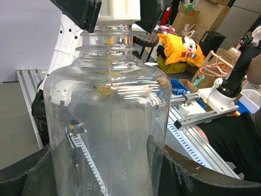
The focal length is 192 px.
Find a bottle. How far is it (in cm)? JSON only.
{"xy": [108, 134], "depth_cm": 8.0}
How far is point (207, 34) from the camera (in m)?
2.92
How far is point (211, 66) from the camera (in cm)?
227.2
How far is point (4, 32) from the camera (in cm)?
60.6
